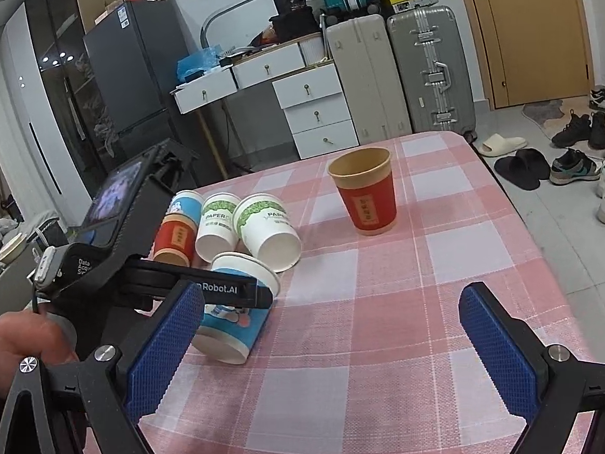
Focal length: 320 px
Actual length of the red-and-kraft cup at x=369, y=212, please.
10.3 cm

Check whether the red-and-kraft cup at x=369, y=212 measures more than 10 cm from side to side. (Y/N)
N

What is the depth value of the red-and-kraft cup at x=369, y=212?
35.2 cm

